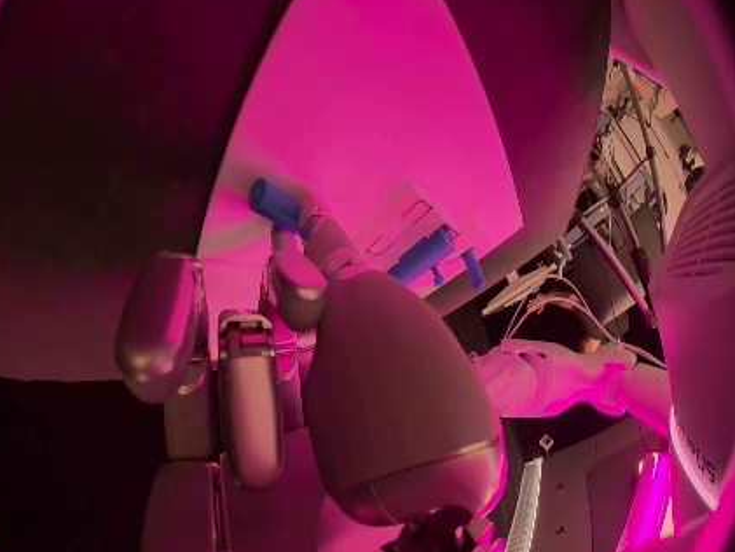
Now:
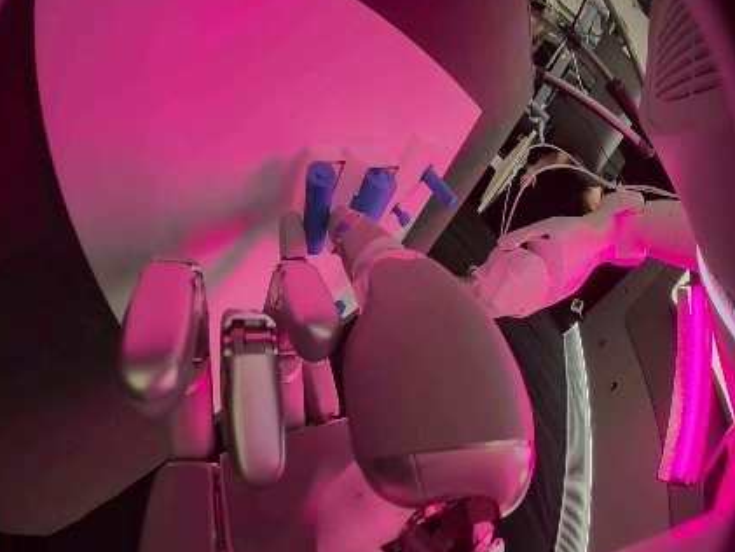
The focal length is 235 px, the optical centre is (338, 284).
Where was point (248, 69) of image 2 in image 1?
[414, 102]
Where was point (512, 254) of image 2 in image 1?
[510, 357]
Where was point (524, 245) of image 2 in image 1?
[522, 354]
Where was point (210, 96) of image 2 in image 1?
[385, 101]
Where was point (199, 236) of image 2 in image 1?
[313, 193]
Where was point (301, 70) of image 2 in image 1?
[438, 126]
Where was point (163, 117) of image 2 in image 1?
[353, 88]
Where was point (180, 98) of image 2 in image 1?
[371, 86]
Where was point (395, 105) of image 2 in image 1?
[473, 187]
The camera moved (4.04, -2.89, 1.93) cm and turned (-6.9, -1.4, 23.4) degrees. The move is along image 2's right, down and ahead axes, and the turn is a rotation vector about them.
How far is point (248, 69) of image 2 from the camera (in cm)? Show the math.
In image 1: (414, 102)
Lens distortion: too large to triangulate
Estimated depth ≈ 7.2 cm
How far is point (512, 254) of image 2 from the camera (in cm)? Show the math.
In image 1: (510, 357)
Lens distortion: too large to triangulate
Estimated depth ≈ 30.6 cm
